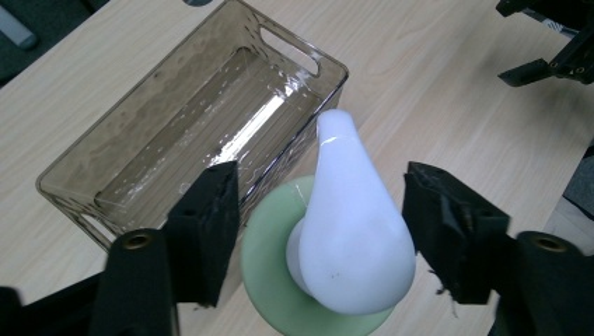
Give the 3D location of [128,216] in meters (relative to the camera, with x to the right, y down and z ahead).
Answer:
(-0.181, 0.051, 0.324)

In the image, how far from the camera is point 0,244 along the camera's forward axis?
317mm

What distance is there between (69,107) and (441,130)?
448 millimetres

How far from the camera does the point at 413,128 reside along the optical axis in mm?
359

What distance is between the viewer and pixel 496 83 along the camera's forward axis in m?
0.38

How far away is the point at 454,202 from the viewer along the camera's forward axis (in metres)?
0.08

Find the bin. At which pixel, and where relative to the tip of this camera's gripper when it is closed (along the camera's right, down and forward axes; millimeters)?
[140,132], offset (-179, -46, 214)

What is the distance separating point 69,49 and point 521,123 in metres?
0.57

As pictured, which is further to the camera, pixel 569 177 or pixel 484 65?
pixel 484 65

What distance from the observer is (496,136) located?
35.8 centimetres

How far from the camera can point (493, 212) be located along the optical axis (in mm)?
70

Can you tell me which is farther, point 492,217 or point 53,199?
point 53,199

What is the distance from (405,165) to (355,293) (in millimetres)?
290

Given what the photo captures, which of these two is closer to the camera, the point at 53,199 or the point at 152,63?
the point at 53,199

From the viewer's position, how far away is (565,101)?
0.37m

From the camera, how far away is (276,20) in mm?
400

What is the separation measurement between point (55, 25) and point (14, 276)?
1252 millimetres

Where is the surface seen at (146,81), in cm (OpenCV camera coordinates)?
(-14.4, -8.3, 28.9)
